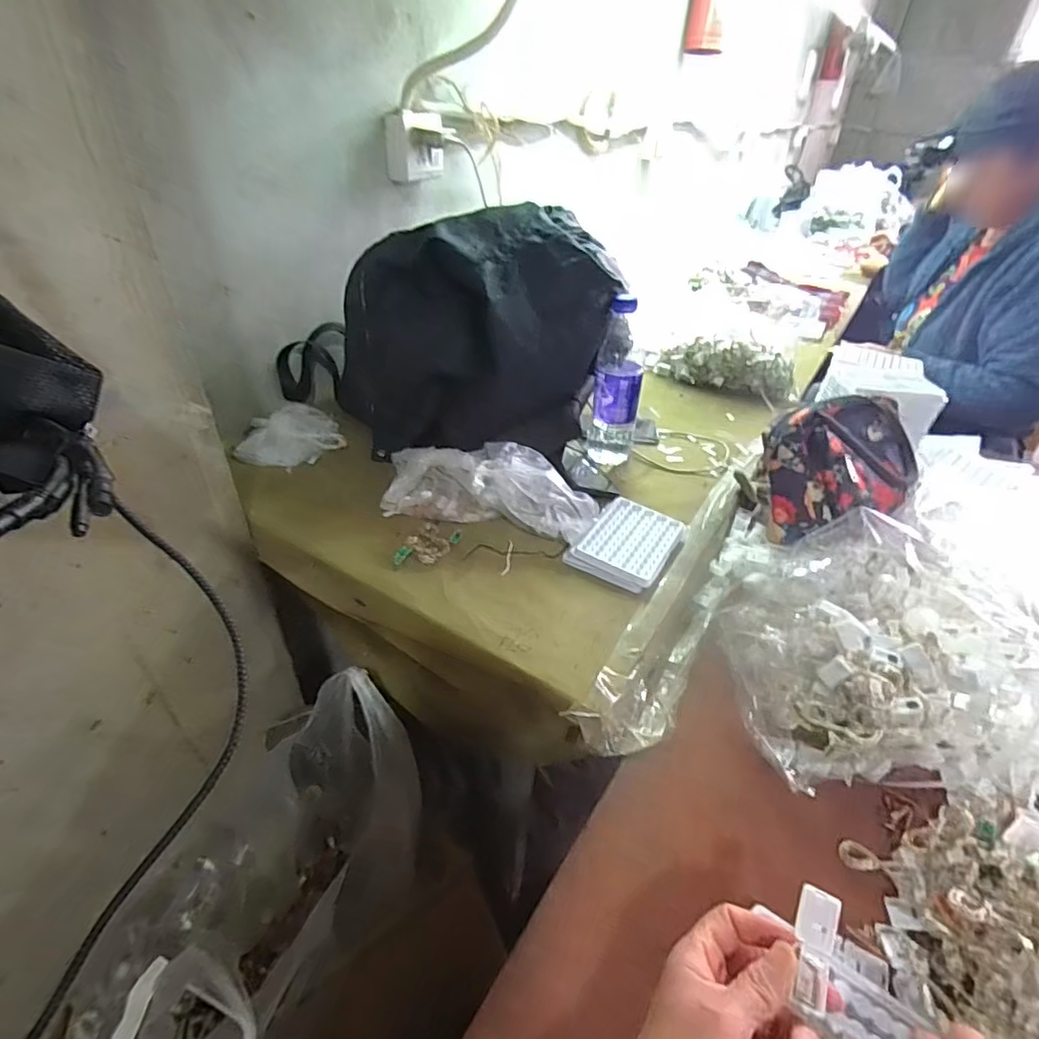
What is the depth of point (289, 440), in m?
0.80
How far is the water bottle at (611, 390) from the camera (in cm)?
78.2
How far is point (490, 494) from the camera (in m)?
0.64
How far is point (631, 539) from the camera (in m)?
0.65
